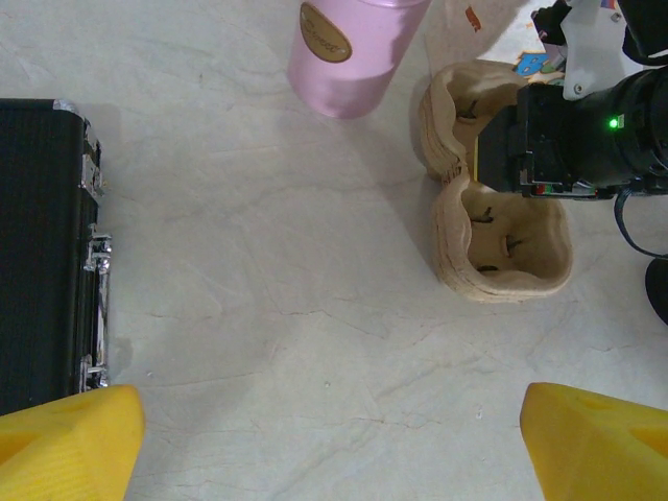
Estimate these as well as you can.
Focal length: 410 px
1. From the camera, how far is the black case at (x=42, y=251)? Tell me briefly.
Measured from the camera, the black case at (x=42, y=251) is 25.5 cm away.
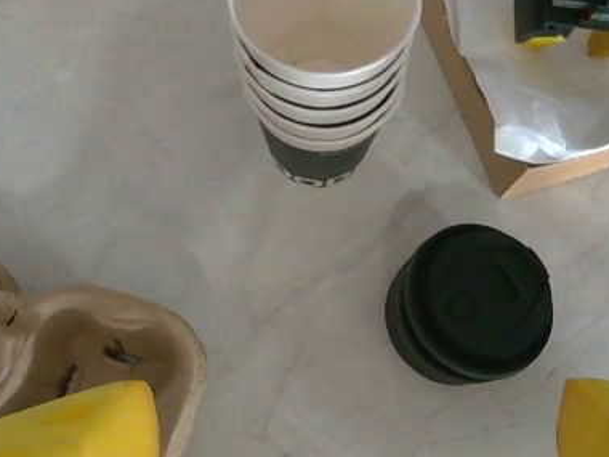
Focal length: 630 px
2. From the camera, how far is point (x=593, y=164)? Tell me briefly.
Measured from the camera, point (x=593, y=164) is 41.5 cm away.
